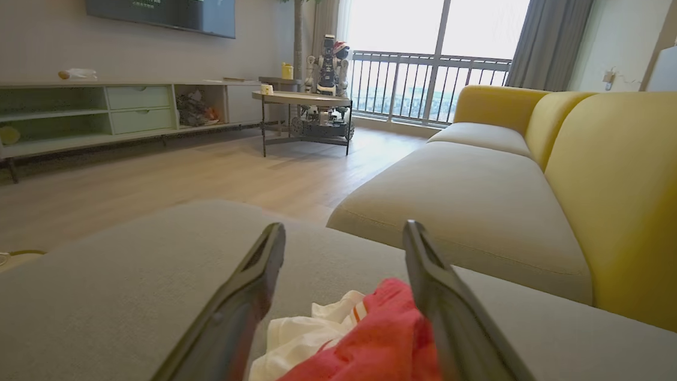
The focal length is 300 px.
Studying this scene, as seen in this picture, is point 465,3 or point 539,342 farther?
point 465,3

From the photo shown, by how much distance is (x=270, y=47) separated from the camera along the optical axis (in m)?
3.440

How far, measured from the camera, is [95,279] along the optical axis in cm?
36.0

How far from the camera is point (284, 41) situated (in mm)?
3602

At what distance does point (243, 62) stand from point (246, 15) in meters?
0.442

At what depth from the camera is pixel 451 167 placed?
3.637ft

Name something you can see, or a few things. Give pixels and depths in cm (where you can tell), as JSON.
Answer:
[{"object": "garment", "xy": [345, 350]}, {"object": "low table", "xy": [306, 101], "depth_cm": 221.8}]

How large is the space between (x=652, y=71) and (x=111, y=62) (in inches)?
126.12

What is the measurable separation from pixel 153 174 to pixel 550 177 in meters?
2.122

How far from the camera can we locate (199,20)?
2550mm

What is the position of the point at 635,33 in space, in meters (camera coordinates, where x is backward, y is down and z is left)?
(-1.565, -0.860, -1.620)

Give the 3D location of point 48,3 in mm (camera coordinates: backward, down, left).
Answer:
(-1744, -1135, 1750)

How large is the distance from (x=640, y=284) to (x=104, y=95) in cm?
248.5

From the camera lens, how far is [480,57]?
3.525 meters

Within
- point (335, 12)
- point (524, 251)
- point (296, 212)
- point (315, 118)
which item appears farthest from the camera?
point (335, 12)

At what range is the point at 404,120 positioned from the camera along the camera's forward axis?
13.504ft

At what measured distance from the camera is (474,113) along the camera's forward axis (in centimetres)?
270.8

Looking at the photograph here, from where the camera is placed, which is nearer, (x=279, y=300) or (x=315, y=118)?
(x=279, y=300)
